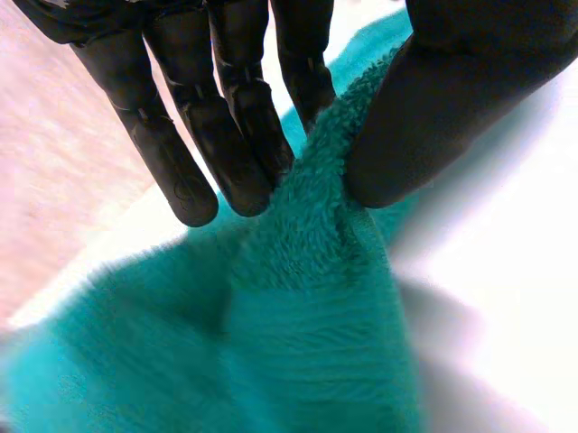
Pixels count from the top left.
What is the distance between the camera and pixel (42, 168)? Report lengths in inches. ~21.6 inches
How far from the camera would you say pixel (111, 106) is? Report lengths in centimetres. ~59.8 centimetres
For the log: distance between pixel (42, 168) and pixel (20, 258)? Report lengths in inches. ~5.7 inches
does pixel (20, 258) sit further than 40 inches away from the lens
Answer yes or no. no
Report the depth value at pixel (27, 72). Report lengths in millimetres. ~528 millimetres
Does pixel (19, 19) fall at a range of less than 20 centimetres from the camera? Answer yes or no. no
